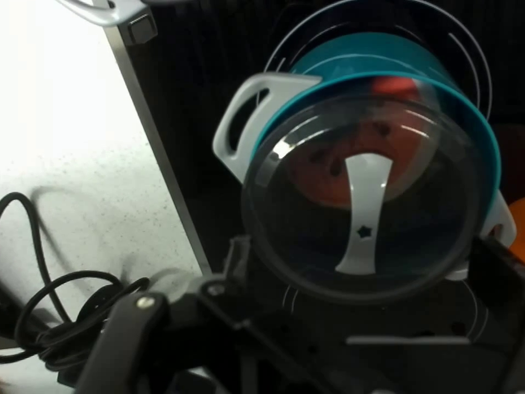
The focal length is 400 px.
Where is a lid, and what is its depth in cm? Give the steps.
Location: (365, 213)
Edge pixels: (242, 199), (479, 199)
Size in the image = 479 − 242 = 237 px
Real size ≈ 10.2 cm
Distance = focal length × real size ÷ size in the image = 400 × 10.2 ÷ 237 = 17.2 cm
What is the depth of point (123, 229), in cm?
33.8
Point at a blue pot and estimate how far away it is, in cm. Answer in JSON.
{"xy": [368, 52], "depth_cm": 17.5}
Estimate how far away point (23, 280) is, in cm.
39.4
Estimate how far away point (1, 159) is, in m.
0.31
